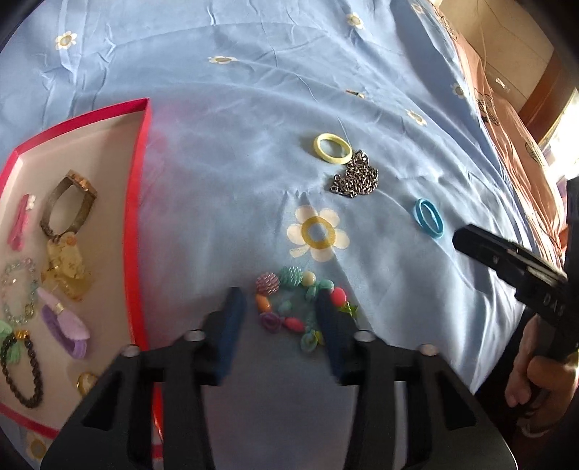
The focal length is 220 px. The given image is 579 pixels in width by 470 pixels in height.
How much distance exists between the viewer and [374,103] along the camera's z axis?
0.243 meters

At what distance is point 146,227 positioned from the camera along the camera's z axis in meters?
0.135

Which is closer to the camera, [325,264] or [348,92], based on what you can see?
[325,264]

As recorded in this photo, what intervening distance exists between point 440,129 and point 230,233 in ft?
1.398

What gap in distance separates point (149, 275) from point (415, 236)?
0.670 feet

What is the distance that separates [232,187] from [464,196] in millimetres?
284

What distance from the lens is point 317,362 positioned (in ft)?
0.352

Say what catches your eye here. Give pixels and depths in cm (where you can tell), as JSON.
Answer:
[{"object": "colourful bead bracelet", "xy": [289, 307]}, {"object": "red tray", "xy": [139, 173], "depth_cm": 14.6}, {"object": "yellow ring", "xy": [332, 148]}, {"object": "silver chain", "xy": [356, 178]}, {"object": "blue ring", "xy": [428, 217]}]

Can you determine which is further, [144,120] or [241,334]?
[144,120]

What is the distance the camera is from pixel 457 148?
27.2cm

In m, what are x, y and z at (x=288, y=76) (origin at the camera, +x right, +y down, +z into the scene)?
(0.013, -0.216, 0.242)

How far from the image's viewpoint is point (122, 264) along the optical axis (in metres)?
0.118

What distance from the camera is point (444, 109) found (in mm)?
372

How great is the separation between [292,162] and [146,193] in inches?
4.79

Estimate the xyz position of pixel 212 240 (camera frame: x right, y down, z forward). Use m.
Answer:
(-0.043, 0.002, 0.138)

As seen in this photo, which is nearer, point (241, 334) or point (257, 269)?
point (241, 334)

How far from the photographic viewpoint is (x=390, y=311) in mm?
130

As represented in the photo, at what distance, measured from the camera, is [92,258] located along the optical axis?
114mm
